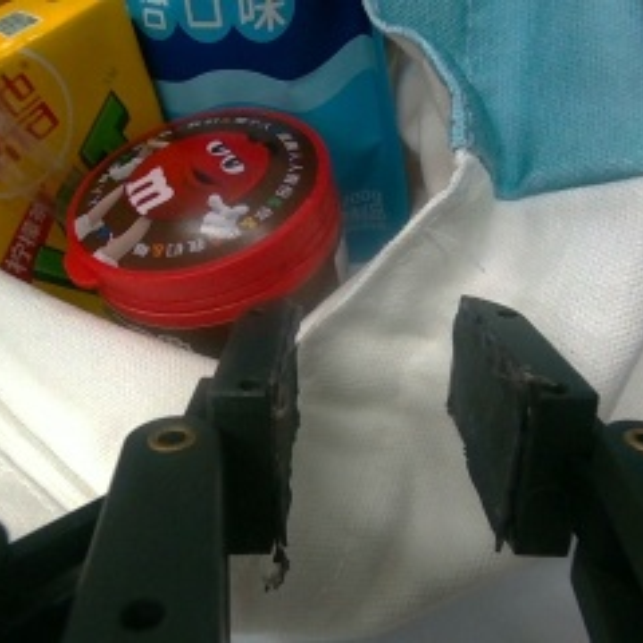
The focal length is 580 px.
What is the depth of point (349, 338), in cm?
11.5
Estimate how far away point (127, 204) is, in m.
0.133
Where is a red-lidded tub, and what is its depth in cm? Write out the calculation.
Pixel: (207, 221)
Edges: (94, 288), (331, 169)
Size in pixels = √((331 - 94)² + (288 - 169)²) = 265 px
Physical size ≈ 5.9 cm
Distance from the camera = focal length × physical size / size in pixels = 580 × 5.9 / 265 = 12.9 cm
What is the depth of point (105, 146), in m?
0.159
